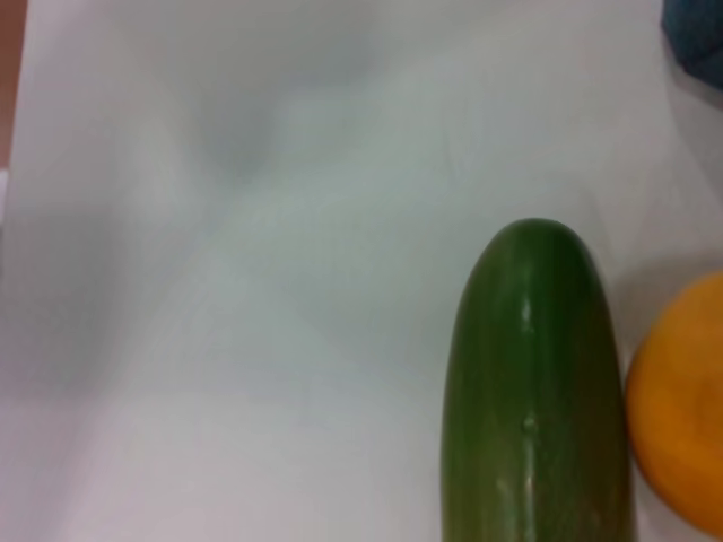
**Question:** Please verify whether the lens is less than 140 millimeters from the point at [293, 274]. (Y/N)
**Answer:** N.

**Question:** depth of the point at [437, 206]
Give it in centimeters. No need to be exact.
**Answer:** 22

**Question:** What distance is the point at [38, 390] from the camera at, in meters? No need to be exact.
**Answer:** 0.24

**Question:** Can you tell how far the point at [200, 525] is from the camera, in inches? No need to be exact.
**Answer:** 9

